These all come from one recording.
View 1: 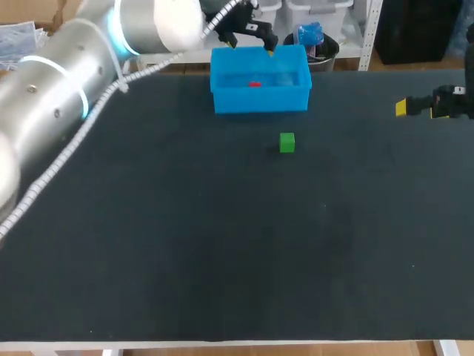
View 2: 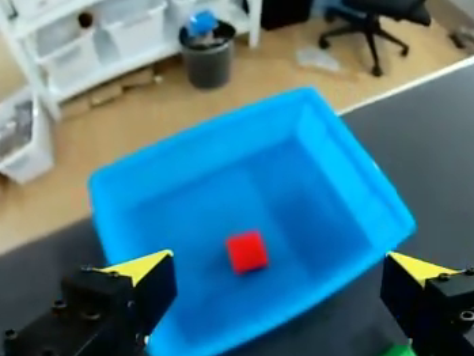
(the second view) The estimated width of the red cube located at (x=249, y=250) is 1.2 inches.
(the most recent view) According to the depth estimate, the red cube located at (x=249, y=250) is 9.0 inches from the camera.
